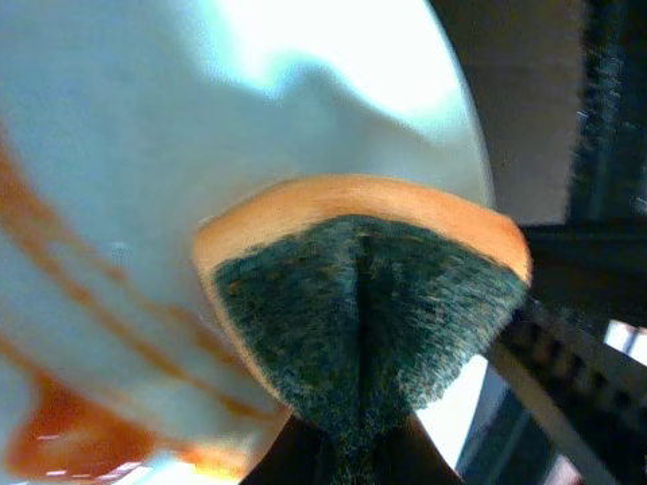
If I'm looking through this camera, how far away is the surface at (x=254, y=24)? Estimated at 3.0 inches.
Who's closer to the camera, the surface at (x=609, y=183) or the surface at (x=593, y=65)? The surface at (x=593, y=65) is nearer.
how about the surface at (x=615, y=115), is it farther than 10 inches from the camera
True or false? false
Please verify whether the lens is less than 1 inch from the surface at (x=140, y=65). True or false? false
